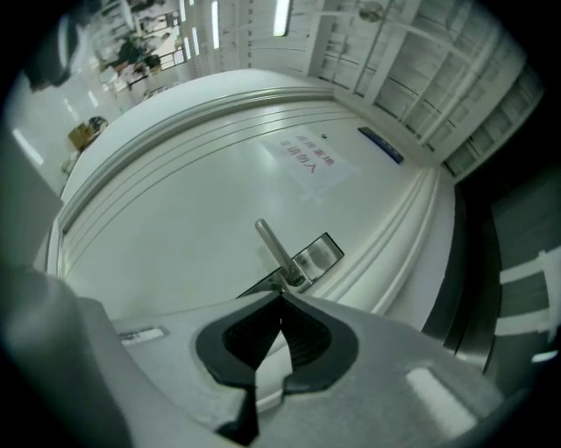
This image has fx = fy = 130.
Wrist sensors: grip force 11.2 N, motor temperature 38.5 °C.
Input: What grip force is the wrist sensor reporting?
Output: 11.2 N
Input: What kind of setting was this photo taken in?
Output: It was taken indoors, in a large room with bright strip lights and exposed beams on the ceiling.
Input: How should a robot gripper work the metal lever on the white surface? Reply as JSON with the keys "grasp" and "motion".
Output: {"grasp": "close the jaws gently around the lever, toward its free end", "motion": "turn the lever about its pivot, then push or pull the door without forcing it"}
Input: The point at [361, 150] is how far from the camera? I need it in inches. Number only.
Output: 18.2
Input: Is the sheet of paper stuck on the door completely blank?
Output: No, it has reddish writing on it.
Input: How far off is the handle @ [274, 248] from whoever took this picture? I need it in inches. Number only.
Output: 8.2
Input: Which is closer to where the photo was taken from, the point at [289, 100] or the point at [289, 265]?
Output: point at [289, 265]
